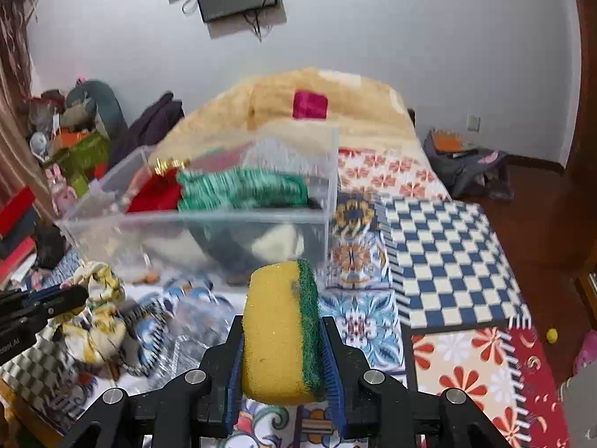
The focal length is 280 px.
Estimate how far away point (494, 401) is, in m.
0.12
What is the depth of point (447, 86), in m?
1.08
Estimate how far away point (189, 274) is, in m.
0.23
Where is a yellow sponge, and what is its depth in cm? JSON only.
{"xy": [280, 322], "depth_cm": 10.5}
